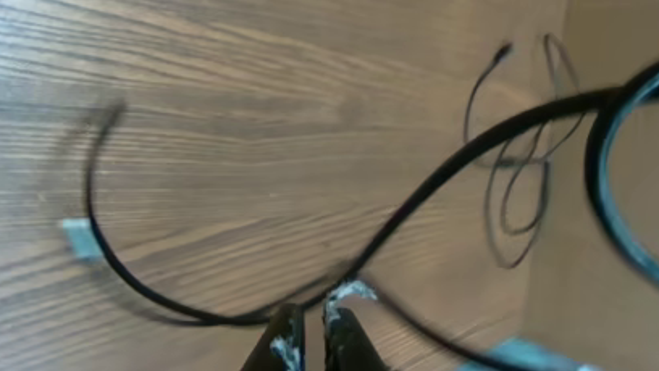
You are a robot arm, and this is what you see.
Query: What's the straight distance from the spot at (196, 223) over to the spot at (180, 307), in cm? No need to be exact. Leave out the unit.
Result: 7
Query: depth check: the spot at (457, 187) vs the spot at (283, 166), which is farther
Result: spot at (457, 187)
Query: So how far away from us is the spot at (299, 263) in this picture, in cm? No need to be exact. Leave out the unit.
Result: 52
Query: How far does the camera sit from the spot at (420, 242), in cm? No need to be exact. Leave out the unit.
Result: 68
Query: Would you say the spot at (180, 307) sits under 89 centimeters away from the camera? Yes or no?
Result: yes
Query: Estimate how far from the lens the spot at (196, 223) is. In cm, please. No need to be exact. Leave out the unit.
Result: 43
Query: How far does the spot at (294, 76) lie from the point of view of this shot, in cm? No need to be exact. Leave out the unit.
Result: 47
